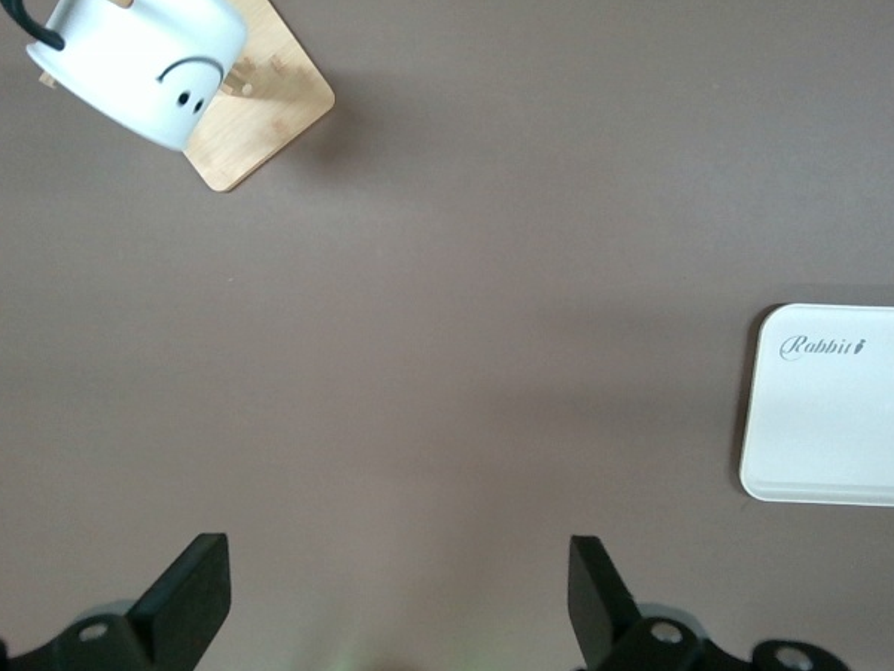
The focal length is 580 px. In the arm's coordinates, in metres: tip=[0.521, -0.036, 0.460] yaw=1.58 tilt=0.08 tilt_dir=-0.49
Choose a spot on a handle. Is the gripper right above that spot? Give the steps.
Handle: pixel (49, 37)
Spot straight below the gripper: (444, 336)
Error right in the picture ≈ -0.181 m
Error up in the picture ≈ 0.198 m
Picture right, in the arm's axes = (cos(yaw), sin(yaw)) = (cos(1.58), sin(1.58)) = (-0.009, 1.000)
Picture up, in the arm's axes = (-sin(yaw), cos(yaw)) = (-1.000, -0.009)
Move = error right × picture right + error up × picture up = -0.181 × (-0.009, 1.000) + 0.198 × (-1.000, -0.009) = (-0.196, -0.183) m
Goal = tip + move = (0.521, -0.036) + (-0.196, -0.183) = (0.325, -0.219) m
Distance to move = √((-0.196)² + (-0.183)²) = 0.268 m
Lined up (within 0.02 m)? 0.268 ≥ 0.02, so no
